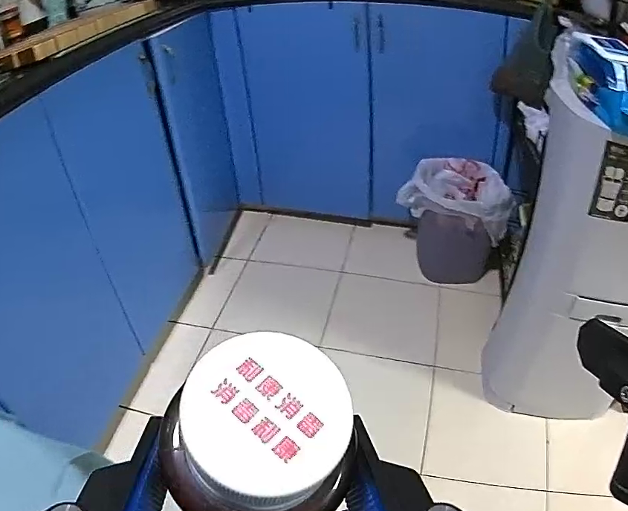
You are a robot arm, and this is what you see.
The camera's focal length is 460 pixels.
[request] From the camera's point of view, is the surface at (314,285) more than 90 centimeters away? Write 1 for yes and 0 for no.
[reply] 1
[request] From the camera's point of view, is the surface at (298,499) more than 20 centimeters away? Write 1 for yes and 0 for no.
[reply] 0
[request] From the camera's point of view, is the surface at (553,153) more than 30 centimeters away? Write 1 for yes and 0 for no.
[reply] 1
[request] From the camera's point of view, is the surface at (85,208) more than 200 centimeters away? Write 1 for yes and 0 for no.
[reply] 0
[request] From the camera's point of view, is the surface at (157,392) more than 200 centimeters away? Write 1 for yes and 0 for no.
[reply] 0
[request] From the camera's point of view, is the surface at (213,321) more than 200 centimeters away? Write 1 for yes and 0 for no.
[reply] 0
